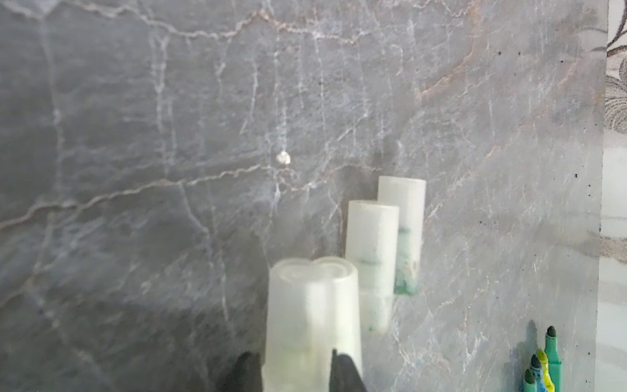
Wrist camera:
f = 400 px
Subtracting the depth of pixel (162,371) from that of pixel (390,159) gives 5.8cm.
The straight-line distance between pixel (511,366) and pixel (41,311) is 29.2cm.
In this image, the depth of pixel (511,366) is roughly 28.4cm.
Between pixel (583,216) and pixel (431,252), the one more in the foreground is pixel (431,252).
Pixel (41,311) has a depth from the camera of 6.7cm.
